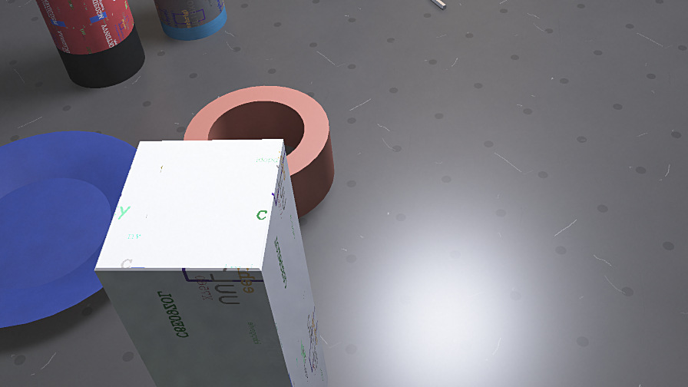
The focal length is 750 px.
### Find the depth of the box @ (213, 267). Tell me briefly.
It's 11.1 in away.

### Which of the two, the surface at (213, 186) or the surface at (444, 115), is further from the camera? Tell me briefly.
That's the surface at (444, 115).

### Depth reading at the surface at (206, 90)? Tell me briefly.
It's roughly 27.5 in from the lens.

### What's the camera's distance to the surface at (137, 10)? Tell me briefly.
Approximately 31.5 in.

